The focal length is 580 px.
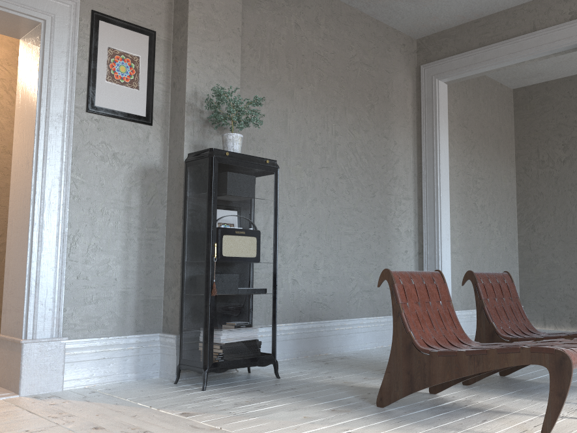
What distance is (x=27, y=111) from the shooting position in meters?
3.64

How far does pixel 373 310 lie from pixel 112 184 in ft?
9.27

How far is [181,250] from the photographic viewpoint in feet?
12.8

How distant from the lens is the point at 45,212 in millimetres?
3504

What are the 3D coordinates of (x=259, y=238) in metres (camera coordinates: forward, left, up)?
(3.82, 0.19, -0.14)

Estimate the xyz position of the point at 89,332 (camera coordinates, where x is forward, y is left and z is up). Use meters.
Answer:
(3.65, 1.22, -0.72)

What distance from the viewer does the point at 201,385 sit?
11.9ft

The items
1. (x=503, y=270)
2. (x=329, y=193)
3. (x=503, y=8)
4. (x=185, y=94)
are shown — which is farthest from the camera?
(x=503, y=270)

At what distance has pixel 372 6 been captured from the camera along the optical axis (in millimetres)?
5605

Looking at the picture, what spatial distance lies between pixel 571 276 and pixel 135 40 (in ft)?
19.4

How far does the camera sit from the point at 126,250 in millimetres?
3851

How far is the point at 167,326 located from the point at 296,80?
2.37m

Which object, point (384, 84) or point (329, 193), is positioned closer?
point (329, 193)

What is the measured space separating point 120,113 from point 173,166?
0.48m

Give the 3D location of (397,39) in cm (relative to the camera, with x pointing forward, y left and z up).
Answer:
(610, -116, 189)

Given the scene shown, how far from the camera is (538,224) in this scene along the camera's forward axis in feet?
24.6

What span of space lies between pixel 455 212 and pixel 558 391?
4498mm

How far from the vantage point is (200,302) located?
3570 millimetres

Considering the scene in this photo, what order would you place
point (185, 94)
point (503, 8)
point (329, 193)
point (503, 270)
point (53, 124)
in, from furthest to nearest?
point (503, 270) → point (503, 8) → point (329, 193) → point (185, 94) → point (53, 124)

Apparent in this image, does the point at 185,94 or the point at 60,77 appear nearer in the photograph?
the point at 60,77

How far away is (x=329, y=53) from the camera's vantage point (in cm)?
534

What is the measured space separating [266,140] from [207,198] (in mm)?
1287
